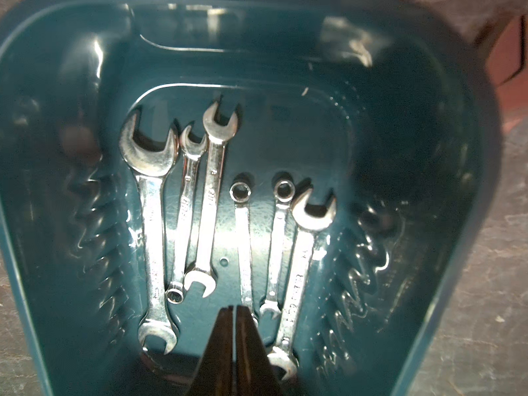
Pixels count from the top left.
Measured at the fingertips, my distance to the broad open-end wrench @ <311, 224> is 0.07 m.
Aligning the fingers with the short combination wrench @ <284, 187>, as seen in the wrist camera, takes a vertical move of 0.03 m up.
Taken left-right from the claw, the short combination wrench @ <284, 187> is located 0.03 m to the right.
